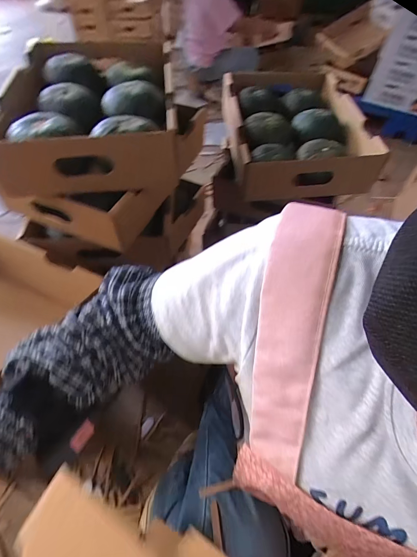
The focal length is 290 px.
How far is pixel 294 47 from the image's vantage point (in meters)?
1.615

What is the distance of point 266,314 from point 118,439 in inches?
26.83

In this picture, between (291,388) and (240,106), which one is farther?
(240,106)

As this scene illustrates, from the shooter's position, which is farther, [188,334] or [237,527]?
[237,527]

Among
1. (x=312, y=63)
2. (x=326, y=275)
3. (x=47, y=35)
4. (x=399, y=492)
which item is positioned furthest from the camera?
(x=47, y=35)

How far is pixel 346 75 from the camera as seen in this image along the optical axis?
4.417 ft

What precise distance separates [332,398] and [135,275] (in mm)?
223

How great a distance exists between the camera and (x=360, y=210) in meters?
1.159

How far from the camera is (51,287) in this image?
506 millimetres

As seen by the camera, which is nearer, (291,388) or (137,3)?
(291,388)

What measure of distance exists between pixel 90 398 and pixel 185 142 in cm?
50.7

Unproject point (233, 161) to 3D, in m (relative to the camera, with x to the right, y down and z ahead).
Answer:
(0.058, -0.270, 0.682)

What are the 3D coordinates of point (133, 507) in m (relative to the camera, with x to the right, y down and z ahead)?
(-0.163, 0.494, 0.633)

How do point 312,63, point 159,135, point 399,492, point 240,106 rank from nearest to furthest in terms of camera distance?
point 399,492 < point 159,135 < point 240,106 < point 312,63

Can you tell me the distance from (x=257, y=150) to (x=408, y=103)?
3.736 ft

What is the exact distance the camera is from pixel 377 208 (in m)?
1.145

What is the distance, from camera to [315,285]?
176 mm

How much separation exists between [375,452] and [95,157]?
0.433 meters

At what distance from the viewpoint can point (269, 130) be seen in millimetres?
606

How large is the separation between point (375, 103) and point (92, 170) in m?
1.349

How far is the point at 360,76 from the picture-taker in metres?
1.355

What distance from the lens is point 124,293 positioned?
30.4 centimetres

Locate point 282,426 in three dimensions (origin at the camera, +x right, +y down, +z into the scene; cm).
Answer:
(5.6, 11.3, 22.4)
